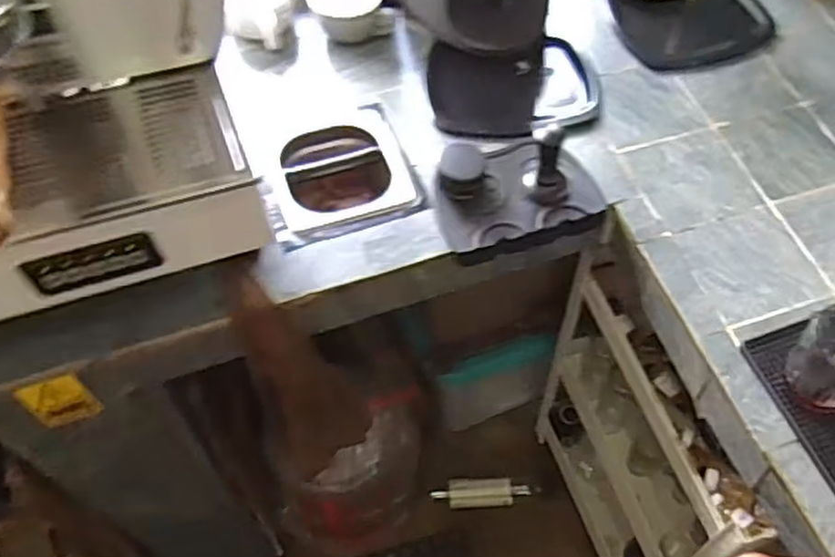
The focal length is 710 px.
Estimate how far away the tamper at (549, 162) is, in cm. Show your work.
Edge pixels: (549, 128), (549, 206)
Actual size ≈ 9.5 cm
Apparent size = 206 − 128 = 78 px
Depth = focal length × actual size ÷ apparent size = 710 × 9.5 ÷ 78 = 86.5 cm
